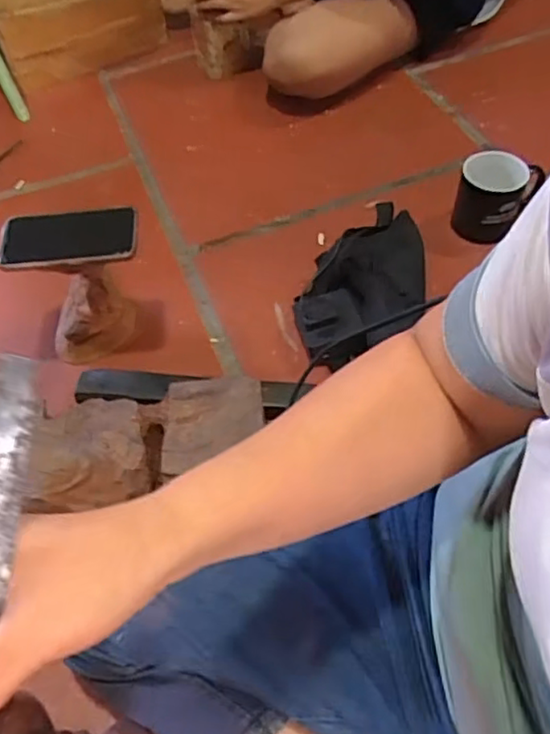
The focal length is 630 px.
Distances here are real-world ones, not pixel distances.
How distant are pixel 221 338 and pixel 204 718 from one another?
423mm

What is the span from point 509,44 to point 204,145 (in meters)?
0.585

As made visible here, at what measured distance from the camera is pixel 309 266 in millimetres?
849

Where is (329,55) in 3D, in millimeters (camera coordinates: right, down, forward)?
(86, -493, 973)

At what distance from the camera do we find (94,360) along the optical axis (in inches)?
30.93

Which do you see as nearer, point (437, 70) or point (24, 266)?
point (24, 266)

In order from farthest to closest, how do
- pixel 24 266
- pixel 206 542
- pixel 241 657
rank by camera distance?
1. pixel 24 266
2. pixel 241 657
3. pixel 206 542

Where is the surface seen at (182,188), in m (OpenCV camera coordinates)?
(-0.145, -0.282, 0.968)

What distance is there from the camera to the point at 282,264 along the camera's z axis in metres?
0.856

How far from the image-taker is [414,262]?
770 mm

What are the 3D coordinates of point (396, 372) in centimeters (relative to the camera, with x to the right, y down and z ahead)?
(6.6, 0.2, 35.8)

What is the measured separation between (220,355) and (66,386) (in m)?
0.198

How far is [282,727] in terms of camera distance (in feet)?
1.663

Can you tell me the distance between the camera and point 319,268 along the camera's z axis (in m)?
0.820

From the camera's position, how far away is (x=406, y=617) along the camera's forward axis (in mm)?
473

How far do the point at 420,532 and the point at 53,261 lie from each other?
17.02 inches

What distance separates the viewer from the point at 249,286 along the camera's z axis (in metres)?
0.838

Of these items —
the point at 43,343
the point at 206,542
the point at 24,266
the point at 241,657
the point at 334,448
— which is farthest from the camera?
the point at 43,343

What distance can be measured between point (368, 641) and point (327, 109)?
2.773 ft

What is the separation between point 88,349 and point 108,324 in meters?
0.041

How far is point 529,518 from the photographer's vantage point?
10.91 inches

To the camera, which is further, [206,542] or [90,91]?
[90,91]

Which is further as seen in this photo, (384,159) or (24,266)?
(384,159)
